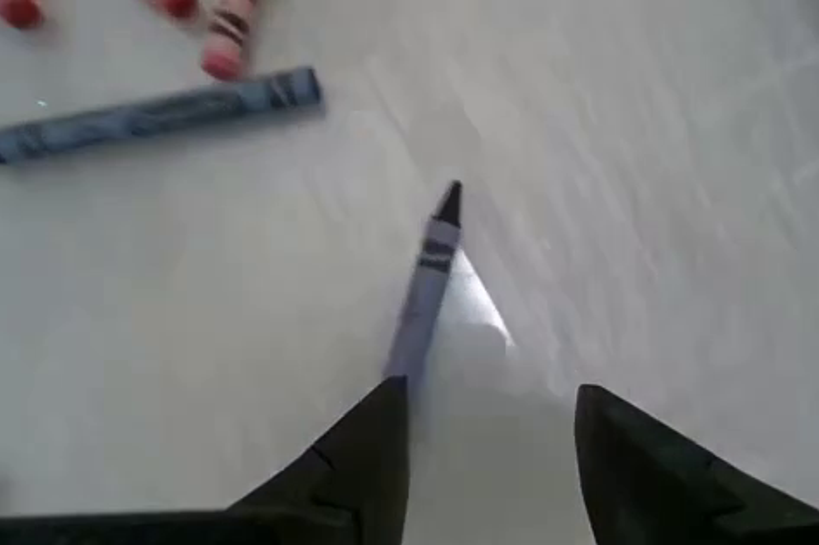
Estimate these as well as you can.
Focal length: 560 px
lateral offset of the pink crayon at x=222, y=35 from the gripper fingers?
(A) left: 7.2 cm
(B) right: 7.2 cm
A
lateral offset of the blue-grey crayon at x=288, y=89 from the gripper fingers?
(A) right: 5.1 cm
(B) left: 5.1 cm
B
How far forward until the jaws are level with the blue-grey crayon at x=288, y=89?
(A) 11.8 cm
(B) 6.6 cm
B
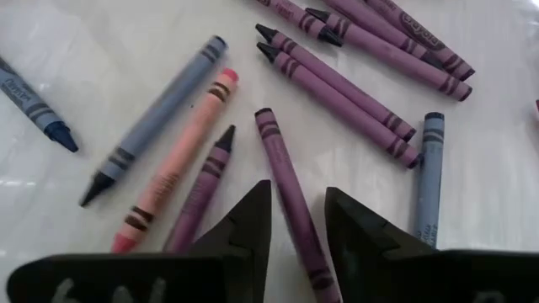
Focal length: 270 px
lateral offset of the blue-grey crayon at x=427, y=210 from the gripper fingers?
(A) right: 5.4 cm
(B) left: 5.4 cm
A
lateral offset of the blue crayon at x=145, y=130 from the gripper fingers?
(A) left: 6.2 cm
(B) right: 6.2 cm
A
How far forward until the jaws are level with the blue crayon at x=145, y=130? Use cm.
1.2 cm
